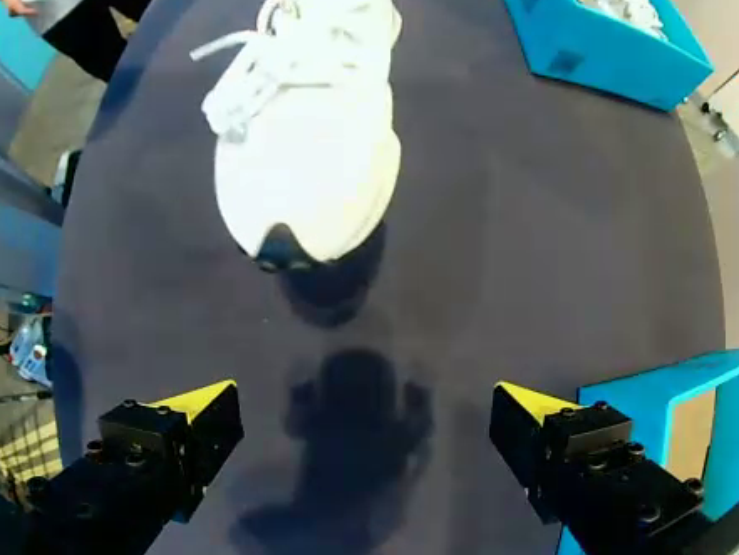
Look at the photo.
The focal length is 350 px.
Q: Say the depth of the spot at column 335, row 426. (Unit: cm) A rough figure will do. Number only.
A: 32
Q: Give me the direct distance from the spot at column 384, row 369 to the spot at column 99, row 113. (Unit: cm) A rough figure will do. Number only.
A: 54
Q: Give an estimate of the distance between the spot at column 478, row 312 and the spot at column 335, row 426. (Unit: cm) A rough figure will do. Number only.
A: 18
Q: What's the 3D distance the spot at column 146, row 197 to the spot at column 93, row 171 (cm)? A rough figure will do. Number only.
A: 12
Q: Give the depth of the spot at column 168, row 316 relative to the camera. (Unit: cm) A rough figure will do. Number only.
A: 33
